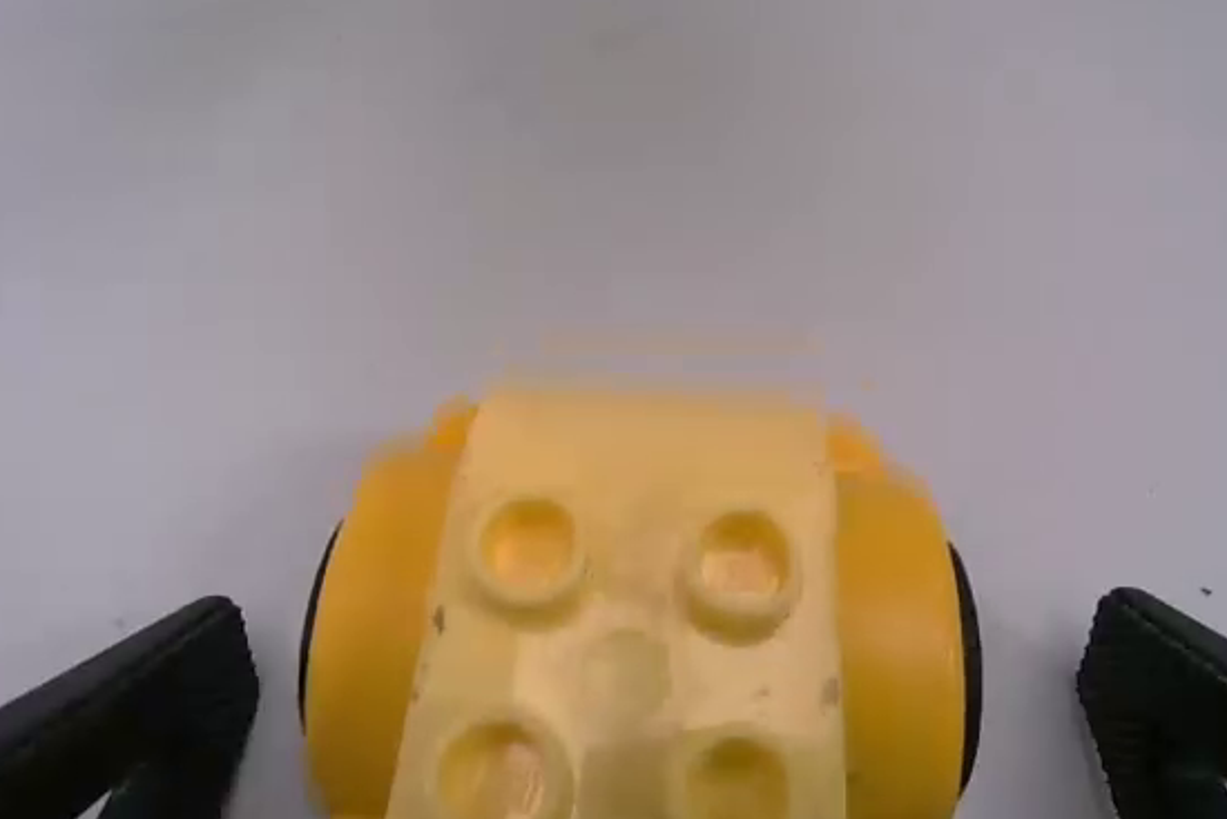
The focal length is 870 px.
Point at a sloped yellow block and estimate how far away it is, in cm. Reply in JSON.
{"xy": [625, 692], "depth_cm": 6.3}
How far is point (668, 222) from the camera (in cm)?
13.7
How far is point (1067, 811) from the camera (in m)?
0.094
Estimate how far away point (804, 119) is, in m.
0.150
